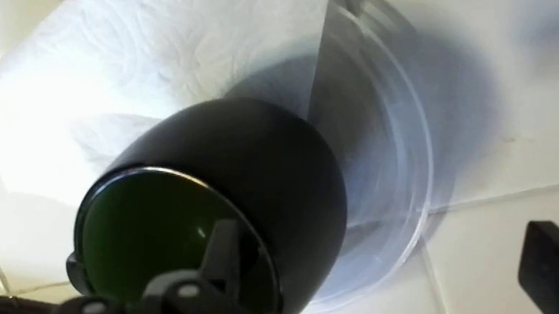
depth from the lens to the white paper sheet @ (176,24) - 24.8 centimetres
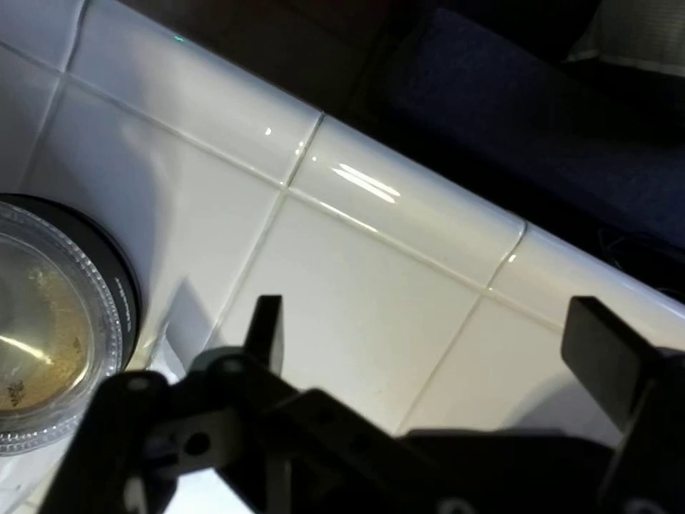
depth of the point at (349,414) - 9.3 centimetres
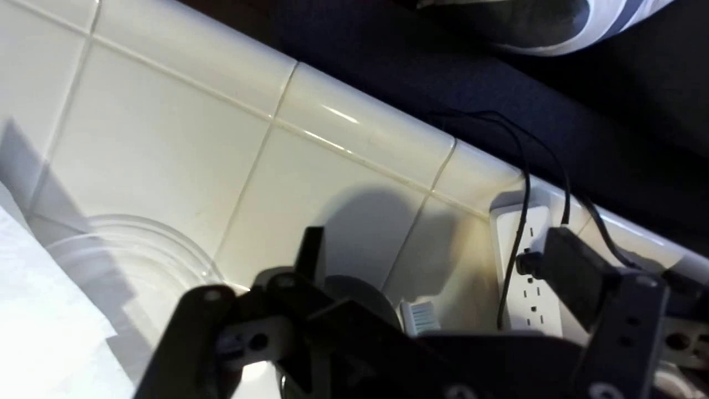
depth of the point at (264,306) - 11.1 centimetres
